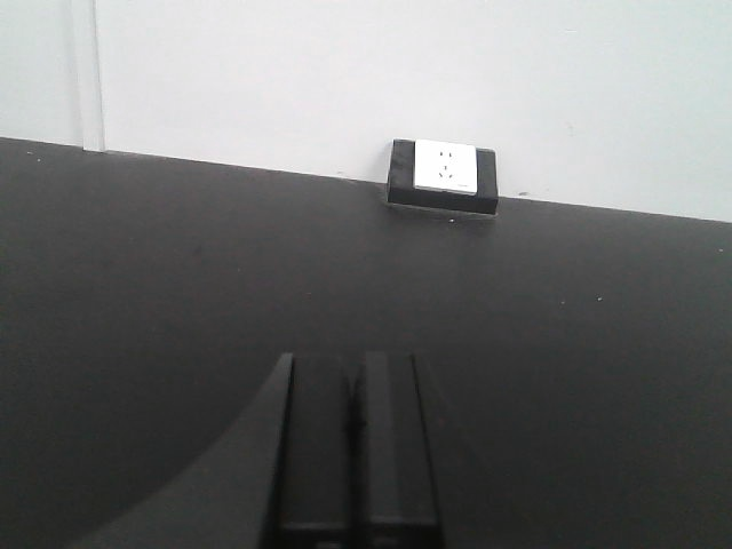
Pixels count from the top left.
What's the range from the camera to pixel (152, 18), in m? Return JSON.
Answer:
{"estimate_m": 0.761}
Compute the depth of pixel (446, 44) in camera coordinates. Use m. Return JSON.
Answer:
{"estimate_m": 0.763}
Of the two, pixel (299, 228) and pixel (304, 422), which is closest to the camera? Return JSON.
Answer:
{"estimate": "pixel (304, 422)"}
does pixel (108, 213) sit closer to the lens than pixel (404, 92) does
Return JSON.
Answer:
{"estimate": true}
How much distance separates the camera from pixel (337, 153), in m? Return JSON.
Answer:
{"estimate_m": 0.833}
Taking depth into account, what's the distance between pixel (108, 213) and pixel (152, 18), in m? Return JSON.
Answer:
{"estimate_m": 0.300}
